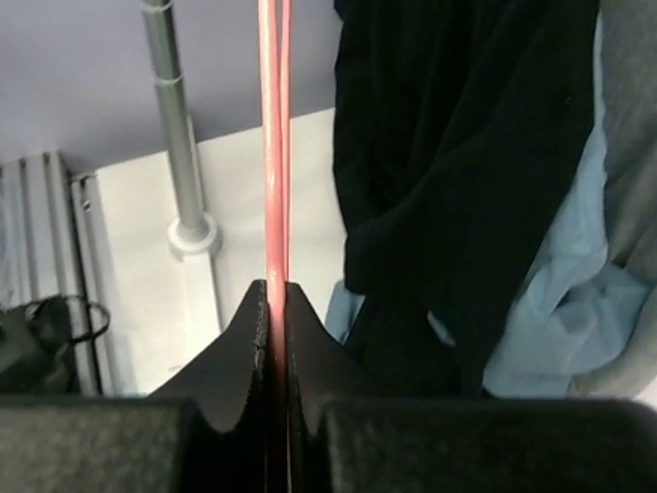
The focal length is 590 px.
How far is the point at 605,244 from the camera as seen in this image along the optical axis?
0.288 m

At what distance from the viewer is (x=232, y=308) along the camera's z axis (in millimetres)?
619

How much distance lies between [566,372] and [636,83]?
183 millimetres

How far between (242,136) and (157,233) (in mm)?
170

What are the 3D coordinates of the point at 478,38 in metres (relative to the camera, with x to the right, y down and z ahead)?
(0.083, -0.116, 0.328)

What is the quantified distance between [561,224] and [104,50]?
0.531 metres

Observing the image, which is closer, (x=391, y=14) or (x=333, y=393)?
(x=333, y=393)

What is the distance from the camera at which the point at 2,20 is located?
54.8 cm

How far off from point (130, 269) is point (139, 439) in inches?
25.28

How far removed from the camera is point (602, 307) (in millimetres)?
375

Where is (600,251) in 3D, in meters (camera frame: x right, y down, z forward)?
(0.128, 0.002, 0.288)

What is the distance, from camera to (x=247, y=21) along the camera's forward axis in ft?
2.157

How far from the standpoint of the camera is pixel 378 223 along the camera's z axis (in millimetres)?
416

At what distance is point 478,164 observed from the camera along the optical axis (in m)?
0.322

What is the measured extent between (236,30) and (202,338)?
35.0 cm

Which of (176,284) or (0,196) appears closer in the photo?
(176,284)

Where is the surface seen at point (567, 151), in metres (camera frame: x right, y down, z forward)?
(0.106, -0.043, 0.270)

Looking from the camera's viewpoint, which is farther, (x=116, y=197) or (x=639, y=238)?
(x=116, y=197)

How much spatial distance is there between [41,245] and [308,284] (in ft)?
1.014

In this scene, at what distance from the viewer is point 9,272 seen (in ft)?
2.059

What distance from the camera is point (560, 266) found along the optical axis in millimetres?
293

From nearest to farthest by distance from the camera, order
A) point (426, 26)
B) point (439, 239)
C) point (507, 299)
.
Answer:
point (507, 299) → point (439, 239) → point (426, 26)

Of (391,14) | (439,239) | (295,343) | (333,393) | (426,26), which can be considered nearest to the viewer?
(333,393)
